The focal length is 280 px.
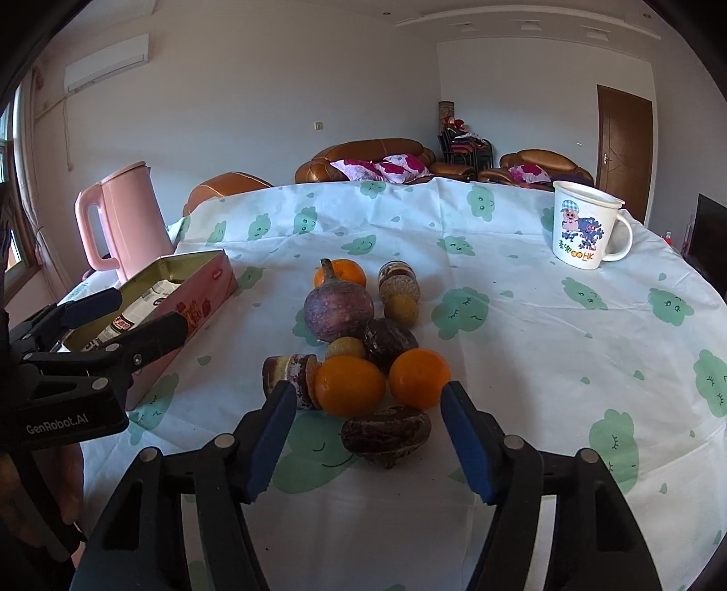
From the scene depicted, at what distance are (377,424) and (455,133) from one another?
443.5cm

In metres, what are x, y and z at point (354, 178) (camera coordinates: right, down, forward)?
(-0.110, -1.215, 2.310)

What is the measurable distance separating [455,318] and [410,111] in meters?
4.228

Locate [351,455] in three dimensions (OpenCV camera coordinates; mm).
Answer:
(-8, 76, 135)

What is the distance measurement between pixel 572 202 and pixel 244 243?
487 millimetres

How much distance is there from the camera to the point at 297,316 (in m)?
0.242

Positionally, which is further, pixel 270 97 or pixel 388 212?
pixel 270 97

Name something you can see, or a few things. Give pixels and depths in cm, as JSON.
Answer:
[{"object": "big purple round fruit", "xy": [339, 310], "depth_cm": 18.3}, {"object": "white cartoon mug", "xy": [585, 227], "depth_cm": 24.3}]

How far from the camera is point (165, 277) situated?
13.06 inches

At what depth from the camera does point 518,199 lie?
1.192 ft

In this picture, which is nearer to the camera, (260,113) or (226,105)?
(226,105)

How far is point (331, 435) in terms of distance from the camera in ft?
0.478

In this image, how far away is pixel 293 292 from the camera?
0.274 meters

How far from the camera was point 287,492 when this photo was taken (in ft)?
0.383

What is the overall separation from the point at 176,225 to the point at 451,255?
1.968 feet

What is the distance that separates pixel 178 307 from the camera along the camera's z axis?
21.6cm

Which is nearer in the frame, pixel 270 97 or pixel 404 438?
pixel 404 438

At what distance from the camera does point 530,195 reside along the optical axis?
0.366 metres
